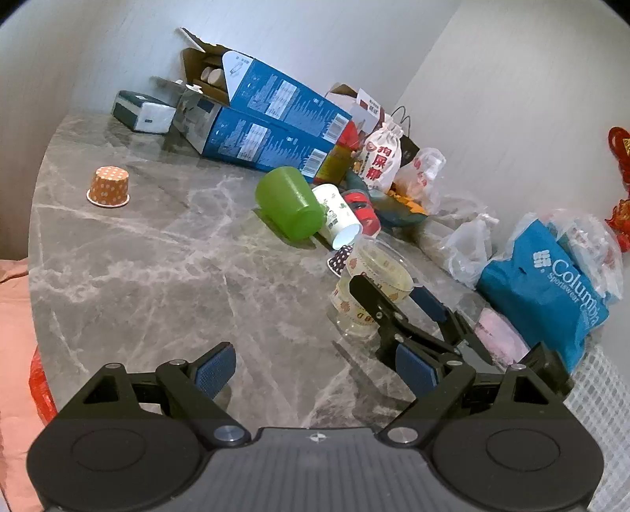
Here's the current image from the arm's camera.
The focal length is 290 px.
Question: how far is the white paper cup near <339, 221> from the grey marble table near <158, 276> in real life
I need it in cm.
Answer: 25.6 cm.

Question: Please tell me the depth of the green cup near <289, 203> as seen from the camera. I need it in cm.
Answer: 34.8 cm.

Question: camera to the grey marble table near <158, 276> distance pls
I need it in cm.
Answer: 20.0 cm.

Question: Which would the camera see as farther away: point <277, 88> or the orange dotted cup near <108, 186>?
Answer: Point <277, 88>.

